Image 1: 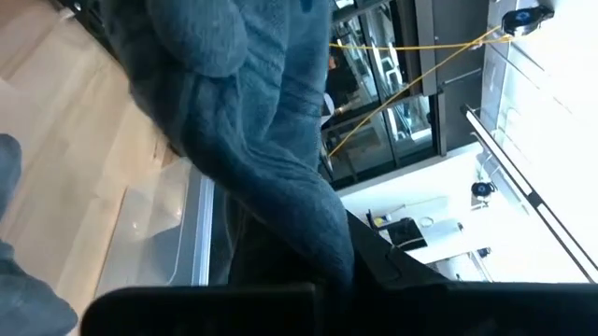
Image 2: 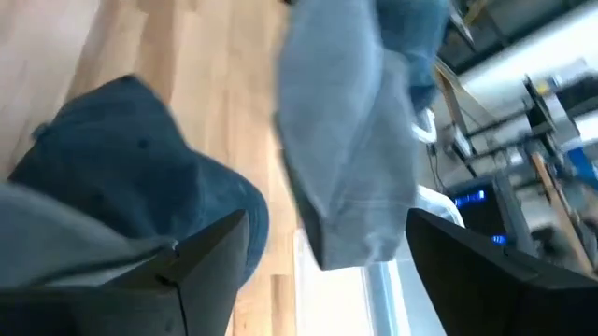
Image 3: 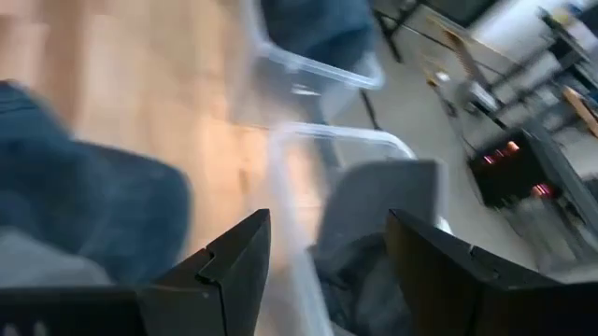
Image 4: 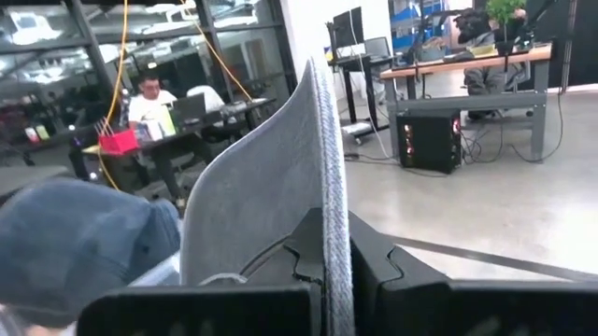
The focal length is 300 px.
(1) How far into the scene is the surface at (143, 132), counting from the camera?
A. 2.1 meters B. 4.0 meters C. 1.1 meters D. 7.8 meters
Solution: A
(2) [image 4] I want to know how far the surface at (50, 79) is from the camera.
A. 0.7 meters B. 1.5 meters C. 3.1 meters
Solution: C
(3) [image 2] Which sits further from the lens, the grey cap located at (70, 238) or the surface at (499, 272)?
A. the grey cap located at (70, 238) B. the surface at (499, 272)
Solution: A
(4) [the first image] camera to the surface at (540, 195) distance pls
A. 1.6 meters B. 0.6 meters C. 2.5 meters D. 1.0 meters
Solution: C
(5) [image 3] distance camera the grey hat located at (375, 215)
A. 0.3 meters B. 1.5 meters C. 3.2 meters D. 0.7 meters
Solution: A
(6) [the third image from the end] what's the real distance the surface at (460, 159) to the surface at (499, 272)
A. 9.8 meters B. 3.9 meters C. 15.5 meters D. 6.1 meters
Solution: B
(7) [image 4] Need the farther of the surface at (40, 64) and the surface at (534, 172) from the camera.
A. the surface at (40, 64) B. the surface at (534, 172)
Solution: A
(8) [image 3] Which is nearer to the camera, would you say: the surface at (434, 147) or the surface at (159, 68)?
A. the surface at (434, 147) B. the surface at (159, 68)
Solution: B
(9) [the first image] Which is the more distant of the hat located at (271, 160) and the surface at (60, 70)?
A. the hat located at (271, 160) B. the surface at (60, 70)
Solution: B
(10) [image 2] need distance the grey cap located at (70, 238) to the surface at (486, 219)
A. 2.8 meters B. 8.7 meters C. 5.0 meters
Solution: A
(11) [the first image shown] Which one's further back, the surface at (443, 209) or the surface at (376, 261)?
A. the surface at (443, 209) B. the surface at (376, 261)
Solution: A
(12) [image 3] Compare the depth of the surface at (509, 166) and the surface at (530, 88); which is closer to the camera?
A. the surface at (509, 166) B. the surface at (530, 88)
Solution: A
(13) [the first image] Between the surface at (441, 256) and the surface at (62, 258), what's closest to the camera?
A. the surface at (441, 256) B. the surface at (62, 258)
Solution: B
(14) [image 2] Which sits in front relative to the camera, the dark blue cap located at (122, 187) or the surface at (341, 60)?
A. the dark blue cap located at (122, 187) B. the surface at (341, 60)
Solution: B
